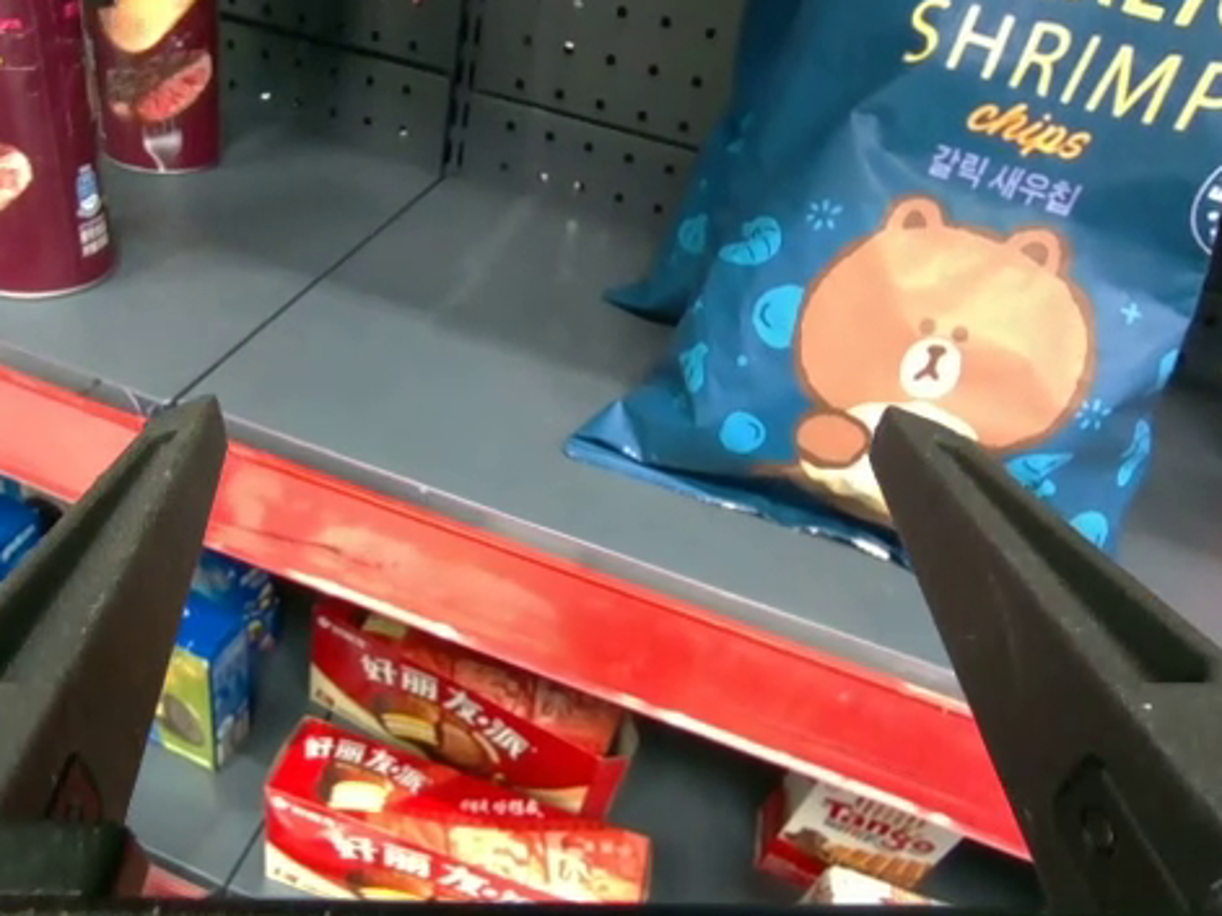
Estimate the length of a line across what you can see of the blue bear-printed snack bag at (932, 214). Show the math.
Actual span ≈ 14.9 cm
Edge pixels: (748, 132), (1184, 327)
Span in the image = √((1184 − 748)² + (327 − 132)²) = 478 px
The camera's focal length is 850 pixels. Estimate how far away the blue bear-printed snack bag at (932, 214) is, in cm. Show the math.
Distance = focal length × actual span ÷ span in the image = 850 × 14.9 ÷ 478 = 26.5 cm
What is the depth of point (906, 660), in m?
0.28
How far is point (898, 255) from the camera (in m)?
0.26
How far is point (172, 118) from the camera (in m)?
0.45
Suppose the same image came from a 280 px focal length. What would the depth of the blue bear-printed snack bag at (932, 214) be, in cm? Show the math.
Distance = focal length × actual span ÷ span in the image = 280 × 14.9 ÷ 478 = 8.7 cm
